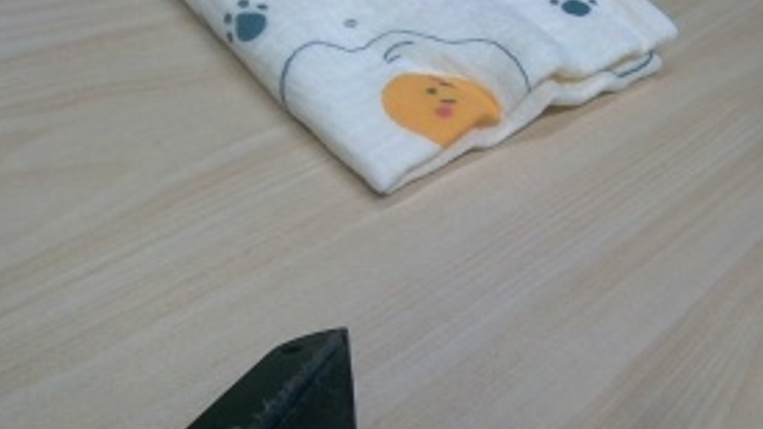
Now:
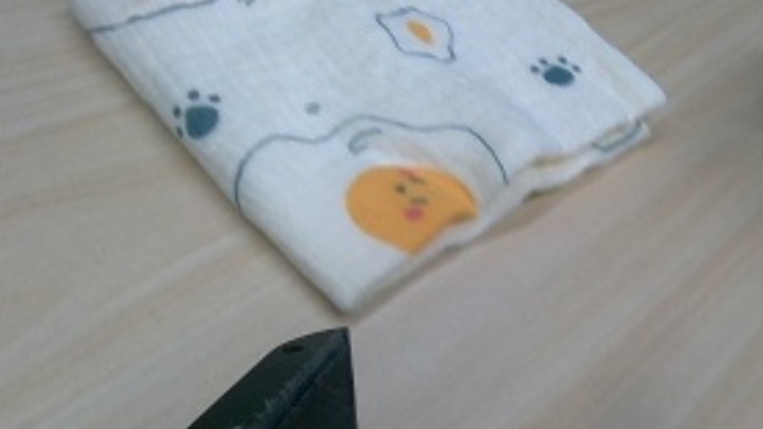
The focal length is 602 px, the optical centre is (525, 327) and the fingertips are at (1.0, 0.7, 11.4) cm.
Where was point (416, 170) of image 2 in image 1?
[445, 77]
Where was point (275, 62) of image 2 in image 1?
out of view
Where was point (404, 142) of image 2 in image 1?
[435, 53]
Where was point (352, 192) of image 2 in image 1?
[387, 91]
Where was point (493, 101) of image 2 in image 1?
[516, 20]
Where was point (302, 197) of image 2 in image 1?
[342, 93]
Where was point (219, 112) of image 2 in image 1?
[267, 18]
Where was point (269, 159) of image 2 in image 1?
[313, 58]
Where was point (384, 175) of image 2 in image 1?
[416, 79]
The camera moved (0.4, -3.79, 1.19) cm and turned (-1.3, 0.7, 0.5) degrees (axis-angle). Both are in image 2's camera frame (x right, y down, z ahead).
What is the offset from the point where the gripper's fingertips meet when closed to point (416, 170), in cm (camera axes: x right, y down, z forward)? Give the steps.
Same point in image 1: (445, 77)
Lens distortion: small
Without the rotation = (445, 77) rotated by (1.3, -0.7, -0.5) degrees = (434, 61)
Disparity in y = 61 − 170 = -109 px
Pixels from centre = 61 − 327 = -266 px
Depth = (focal length × move down − pixels from centre × move ahead) ÷ disparity = (602 × (-3.79) − (-266) × 1.19) ÷ (-109) = (-2281.58 − (-316.54)) ÷ (-109) = -1965.04 ÷ (-109) = 18.0 cm
Right of the camera = (x − centre x) × depth ÷ focal length = (416 − 525) × 18.0 ÷ 602 = -3.3 cm
Down from the camera = (y − centre y) × depth ÷ focal length = (170 − 327) × 18.0 ÷ 602 = -4.7 cm
From the fingertips = (right, down, depth) − fingertips = (-3.3, -4.7, 18.0) − (1.0, 0.7, 11.4) = (-4.3, -5.4, 6.6) cm
Would the fingertips close on that exact spot? no
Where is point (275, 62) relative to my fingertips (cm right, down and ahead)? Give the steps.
Same point in image 1: out of view, so can't triangulate
Depth ≈ 18.6 cm
Right of the camera = (x − centre x) × depth ÷ focal length = (275 − 525) × 18.6 ÷ 602 = -7.7 cm
Down from the camera = (y − centre y) × depth ÷ focal length = (62 − 327) × 18.6 ÷ 602 = -8.2 cm
From the fingertips = (right, down, depth) − fingertips = (-7.7, -8.2, 18.6) − (1.0, 0.7, 11.4) = (-8.7, -8.9, 7.2) cm
Would the fingertips close on that exact spot? no
